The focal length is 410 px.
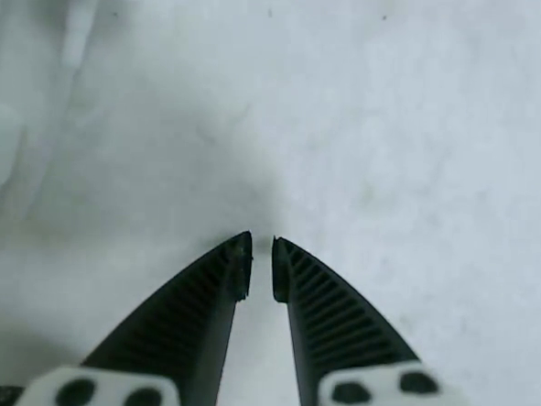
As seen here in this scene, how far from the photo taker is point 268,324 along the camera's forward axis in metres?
0.152

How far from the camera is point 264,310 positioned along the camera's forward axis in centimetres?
14.9

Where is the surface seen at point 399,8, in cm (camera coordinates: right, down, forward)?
(3.7, -5.6, 11.8)

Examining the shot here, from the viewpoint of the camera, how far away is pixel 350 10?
11.8 cm

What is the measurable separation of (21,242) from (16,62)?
0.183 ft

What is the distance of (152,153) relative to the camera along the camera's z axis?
12.9 cm

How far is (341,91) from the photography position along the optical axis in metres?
0.125

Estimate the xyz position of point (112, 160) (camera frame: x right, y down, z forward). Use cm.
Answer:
(-4.9, -1.3, 12.9)

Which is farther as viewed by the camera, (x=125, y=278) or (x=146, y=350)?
(x=125, y=278)

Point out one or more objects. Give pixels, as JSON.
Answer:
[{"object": "white table", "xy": [423, 123]}]

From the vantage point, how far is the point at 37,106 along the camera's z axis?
4.81 inches

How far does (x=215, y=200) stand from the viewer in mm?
135

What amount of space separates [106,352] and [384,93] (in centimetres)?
10.2

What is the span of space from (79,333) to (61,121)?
0.074 metres

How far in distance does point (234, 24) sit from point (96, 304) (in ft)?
0.337

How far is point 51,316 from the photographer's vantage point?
0.146 metres

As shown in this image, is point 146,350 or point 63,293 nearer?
point 146,350
